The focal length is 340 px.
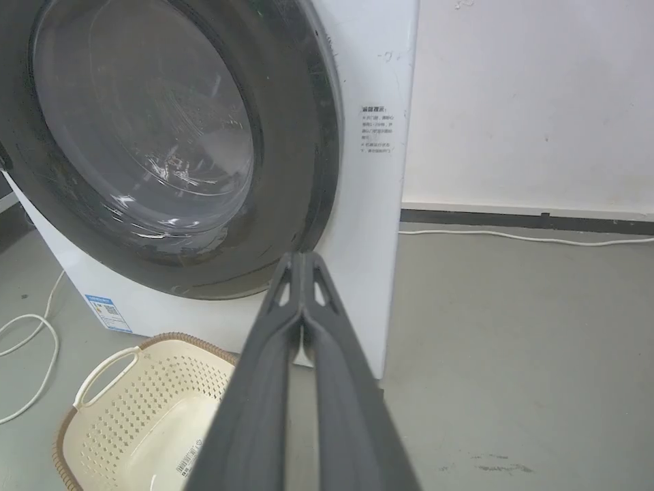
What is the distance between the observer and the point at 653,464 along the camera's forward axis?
19.81 inches

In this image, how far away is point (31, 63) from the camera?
35.7 centimetres

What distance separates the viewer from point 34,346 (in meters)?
0.71

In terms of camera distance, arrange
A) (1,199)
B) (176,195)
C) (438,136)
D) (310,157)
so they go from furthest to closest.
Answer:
(1,199), (438,136), (176,195), (310,157)

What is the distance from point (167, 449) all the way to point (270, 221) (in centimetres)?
44.9

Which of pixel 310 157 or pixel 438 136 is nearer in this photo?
pixel 310 157

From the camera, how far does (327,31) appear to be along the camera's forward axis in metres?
0.29

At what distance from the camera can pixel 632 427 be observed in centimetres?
54.7

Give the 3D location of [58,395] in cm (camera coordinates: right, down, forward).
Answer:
(-54.4, 30.5, 61.4)

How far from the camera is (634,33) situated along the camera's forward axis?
0.67 meters

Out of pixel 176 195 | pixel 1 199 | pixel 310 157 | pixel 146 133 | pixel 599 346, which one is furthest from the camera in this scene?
pixel 1 199

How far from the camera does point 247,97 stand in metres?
0.31

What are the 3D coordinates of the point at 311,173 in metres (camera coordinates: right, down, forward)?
(-0.015, -0.069, 0.321)

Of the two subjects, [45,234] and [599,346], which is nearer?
[45,234]

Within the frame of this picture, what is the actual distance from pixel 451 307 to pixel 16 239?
146.9 cm

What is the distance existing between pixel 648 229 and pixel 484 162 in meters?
0.45

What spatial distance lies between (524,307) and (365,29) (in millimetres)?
685

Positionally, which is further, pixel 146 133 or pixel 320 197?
pixel 146 133

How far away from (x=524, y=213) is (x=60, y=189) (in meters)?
1.02

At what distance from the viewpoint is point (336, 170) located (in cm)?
31.2

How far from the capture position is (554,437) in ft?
1.79

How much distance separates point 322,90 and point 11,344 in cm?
95.8

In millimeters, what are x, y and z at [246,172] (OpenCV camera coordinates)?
(-103, -93, 416)
